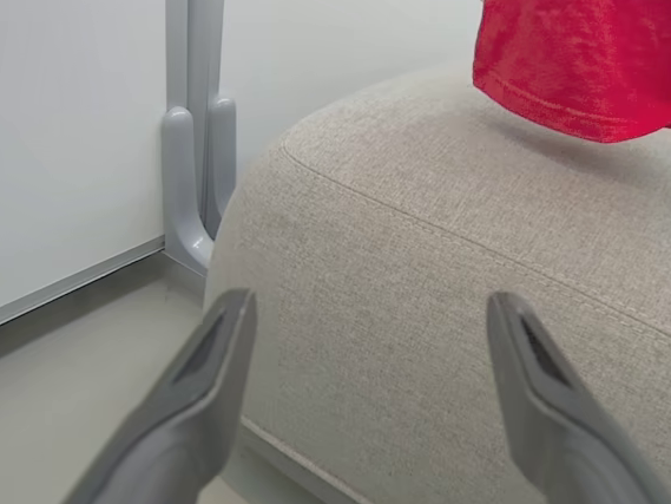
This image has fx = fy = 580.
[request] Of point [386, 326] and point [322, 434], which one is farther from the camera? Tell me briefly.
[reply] I think point [322, 434].
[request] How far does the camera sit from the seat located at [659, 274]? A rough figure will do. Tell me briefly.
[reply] Roughly 30 cm from the viewpoint.
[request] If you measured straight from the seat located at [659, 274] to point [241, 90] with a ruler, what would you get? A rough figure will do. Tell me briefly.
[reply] 55 cm
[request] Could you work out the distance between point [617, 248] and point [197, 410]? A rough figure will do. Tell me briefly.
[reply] 30 cm or so.
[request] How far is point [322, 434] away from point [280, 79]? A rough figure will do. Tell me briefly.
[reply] approx 52 cm
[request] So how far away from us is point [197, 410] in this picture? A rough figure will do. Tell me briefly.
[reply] Estimated at 7 cm.
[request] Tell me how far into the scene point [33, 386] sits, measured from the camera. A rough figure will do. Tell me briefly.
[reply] Point [33, 386] sits about 58 cm away.
